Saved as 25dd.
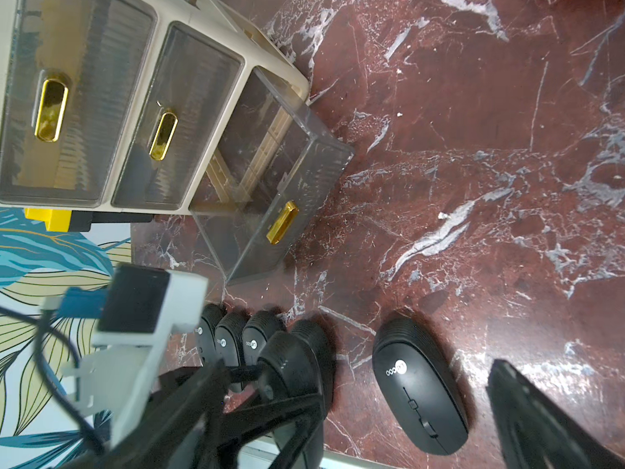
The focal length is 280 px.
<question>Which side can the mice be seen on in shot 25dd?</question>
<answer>right</answer>
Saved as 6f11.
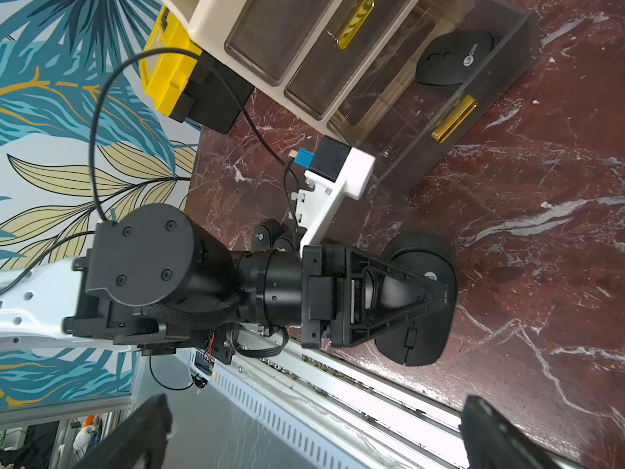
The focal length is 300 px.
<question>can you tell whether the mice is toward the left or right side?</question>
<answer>right</answer>
